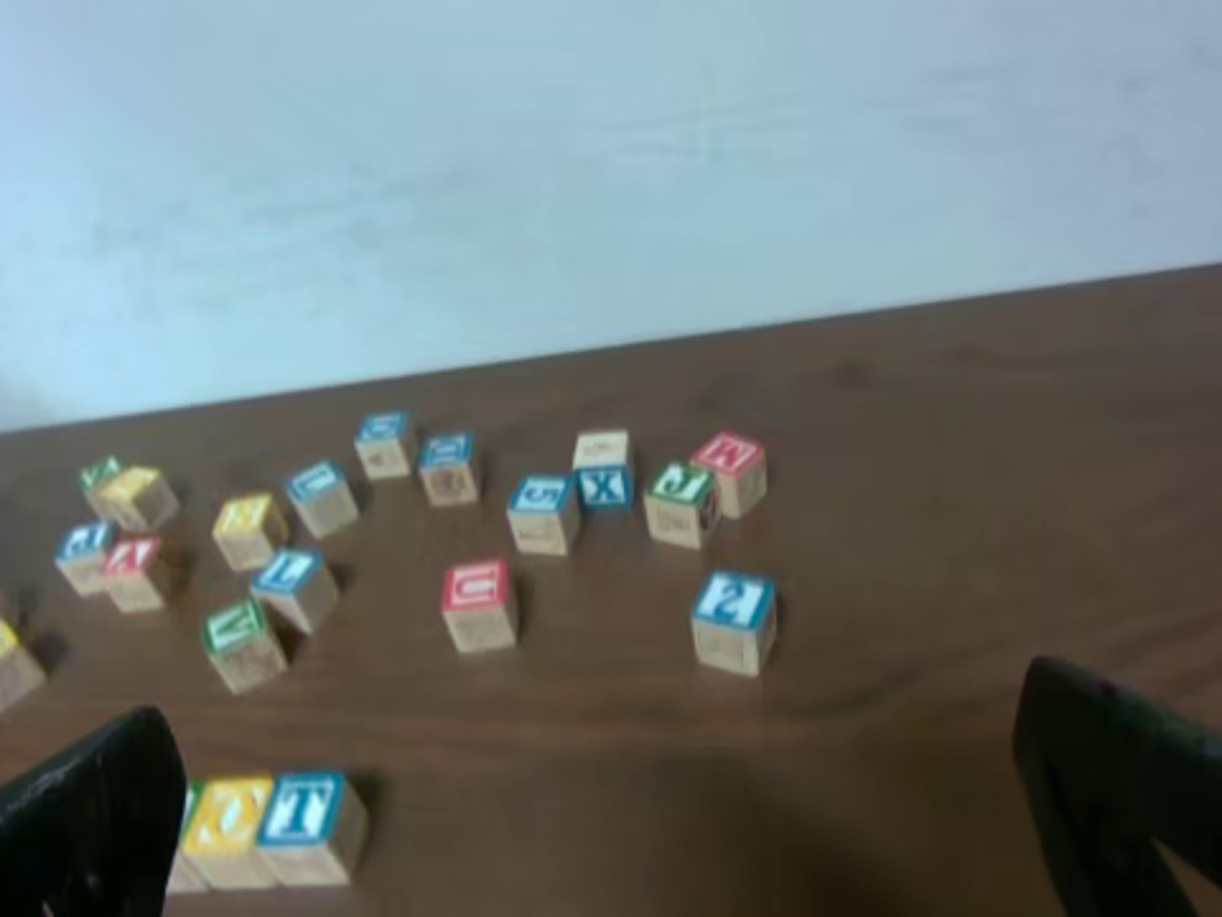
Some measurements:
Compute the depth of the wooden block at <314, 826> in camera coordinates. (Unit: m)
Roughly 0.311 metres from the viewpoint.
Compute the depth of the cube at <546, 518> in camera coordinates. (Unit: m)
Roughly 0.438 metres from the viewpoint.
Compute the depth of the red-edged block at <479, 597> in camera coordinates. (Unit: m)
Roughly 0.394 metres from the viewpoint.
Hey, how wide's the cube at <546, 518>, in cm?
Something like 3.7 centimetres.
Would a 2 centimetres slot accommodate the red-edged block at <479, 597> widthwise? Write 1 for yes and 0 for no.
0
